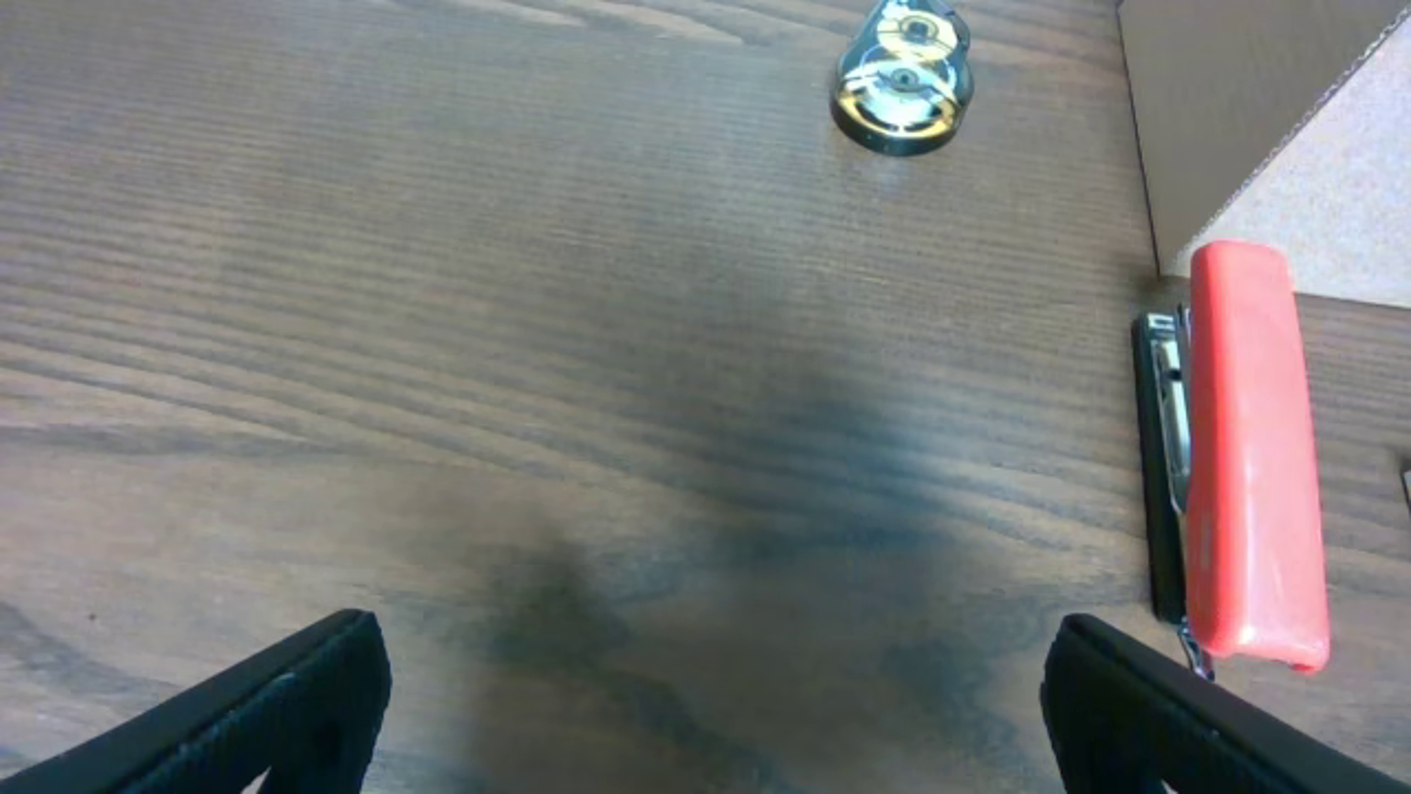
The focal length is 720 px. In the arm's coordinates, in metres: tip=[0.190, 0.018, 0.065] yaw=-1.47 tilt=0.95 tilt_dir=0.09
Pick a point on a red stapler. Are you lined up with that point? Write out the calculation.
Red stapler: at (1222, 373)
Going straight down, the gripper lands at: (697, 705)
Error right in the image ≈ 0.121 m
Error up in the image ≈ 0.069 m
Image right, in the arm's axes = (cos(yaw), sin(yaw)) = (cos(-1.47), sin(-1.47)) = (0.101, -0.995)
Image up, in the arm's axes = (-sin(yaw), cos(yaw)) = (0.995, 0.101)
Move = error right × image right + error up × image up = 0.121 × (0.101, -0.995) + 0.069 × (0.995, 0.101) = (0.081, -0.113) m
Target = tip + move = (0.190, 0.018) + (0.081, -0.113) = (0.271, -0.095) m
Distance to move = √(0.081² + (-0.113)²) = 0.139 m
Lined up (within 0.02 m)? 0.139 ≥ 0.02, so no
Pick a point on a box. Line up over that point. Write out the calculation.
Box: at (1271, 78)
Going straight down, the gripper lands at: (697, 705)
Error right in the image ≈ 0.144 m
Error up in the image ≈ 0.145 m
Image right, in the arm's axes = (cos(yaw), sin(yaw)) = (cos(-1.47), sin(-1.47)) = (0.101, -0.995)
Image up, in the arm's axes = (-sin(yaw), cos(yaw)) = (0.995, 0.101)
Move = error right × image right + error up × image up = 0.144 × (0.101, -0.995) + 0.145 × (0.995, 0.101) = (0.159, -0.129) m
Target = tip + move = (0.190, 0.018) + (0.159, -0.129) = (0.349, -0.111) m
Distance to move = √(0.159² + (-0.129)²) = 0.205 m
Lined up before the move (within 0.02 m)? 0.205 ≥ 0.02, so no
